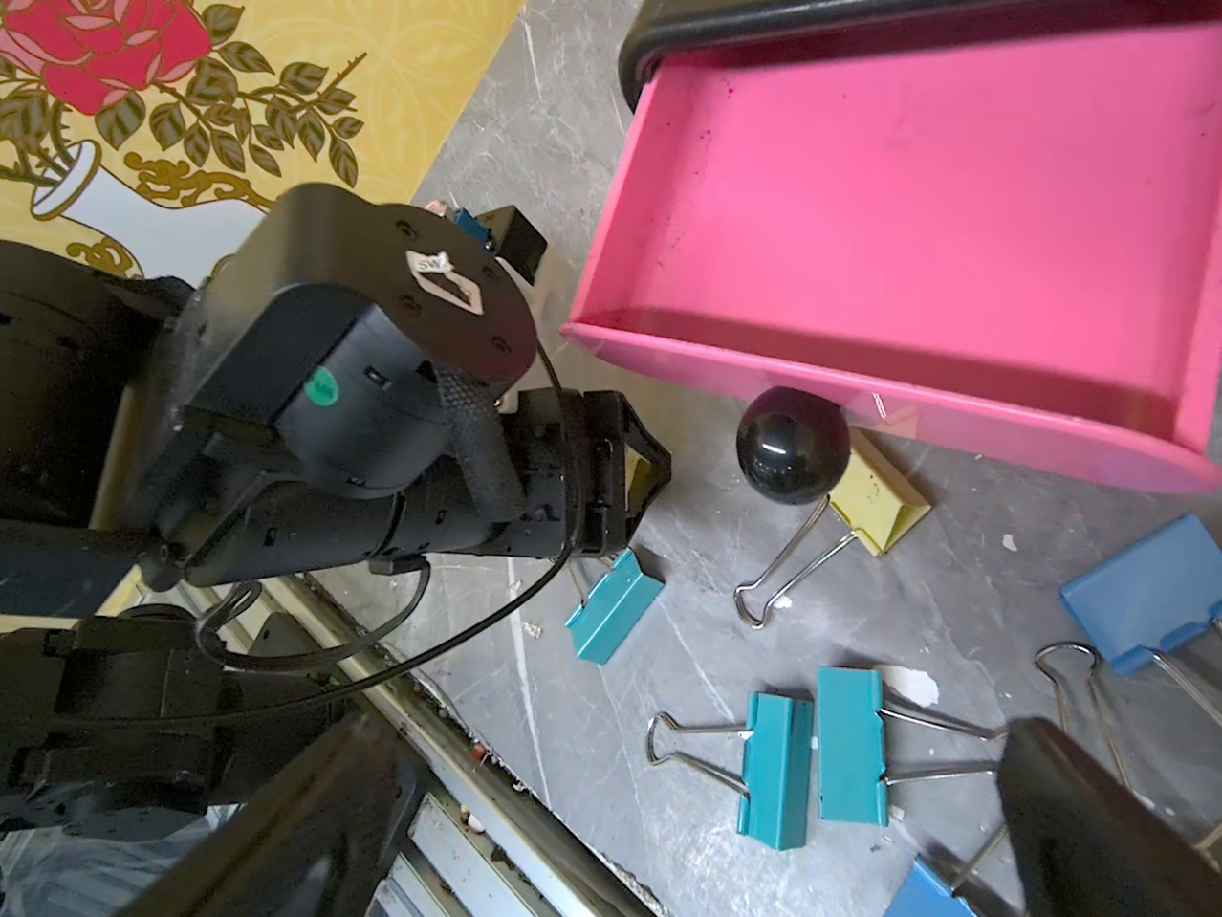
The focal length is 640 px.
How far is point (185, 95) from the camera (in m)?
0.530
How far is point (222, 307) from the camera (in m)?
0.159
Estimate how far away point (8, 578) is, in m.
0.156
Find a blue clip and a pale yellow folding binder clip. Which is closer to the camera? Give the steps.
Blue clip: pixel (616, 604), depth ≈ 32.2 cm
Pale yellow folding binder clip: pixel (877, 501), depth ≈ 27.9 cm
Compare the depths: 27.9 < 32.2
Closer to the camera: pale yellow folding binder clip
